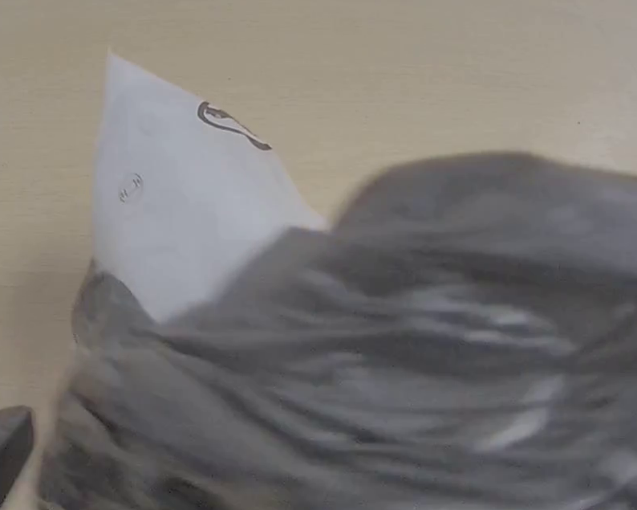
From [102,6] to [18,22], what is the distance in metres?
0.065

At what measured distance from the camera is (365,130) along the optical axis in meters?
0.224

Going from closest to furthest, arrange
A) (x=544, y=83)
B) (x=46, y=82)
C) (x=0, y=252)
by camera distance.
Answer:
(x=0, y=252) → (x=46, y=82) → (x=544, y=83)

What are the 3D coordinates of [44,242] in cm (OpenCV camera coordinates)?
(-11.5, -0.3, 15.2)

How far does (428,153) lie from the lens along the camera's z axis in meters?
0.226

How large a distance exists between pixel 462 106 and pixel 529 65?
0.102 m

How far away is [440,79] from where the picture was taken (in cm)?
26.1

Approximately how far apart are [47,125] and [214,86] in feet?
0.316

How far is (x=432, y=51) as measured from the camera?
27.6 cm

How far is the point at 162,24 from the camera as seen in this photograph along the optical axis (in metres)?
0.235

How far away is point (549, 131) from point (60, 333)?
30.1cm

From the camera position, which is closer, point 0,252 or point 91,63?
point 0,252

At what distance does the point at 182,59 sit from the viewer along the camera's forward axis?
222 millimetres

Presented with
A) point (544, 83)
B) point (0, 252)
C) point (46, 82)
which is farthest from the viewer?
point (544, 83)

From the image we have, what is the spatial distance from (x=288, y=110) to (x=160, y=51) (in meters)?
0.090

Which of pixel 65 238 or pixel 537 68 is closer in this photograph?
pixel 65 238

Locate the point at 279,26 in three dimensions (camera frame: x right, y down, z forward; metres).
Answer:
(-0.019, -0.152, 0.256)

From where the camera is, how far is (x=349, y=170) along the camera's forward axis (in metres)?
0.207

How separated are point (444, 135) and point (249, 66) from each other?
12.0cm

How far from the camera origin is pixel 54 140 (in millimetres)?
175

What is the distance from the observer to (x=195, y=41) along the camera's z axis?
0.232m

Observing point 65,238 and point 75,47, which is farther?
point 75,47

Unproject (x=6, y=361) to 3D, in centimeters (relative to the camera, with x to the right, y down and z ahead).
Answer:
(-11.5, 4.5, 12.8)
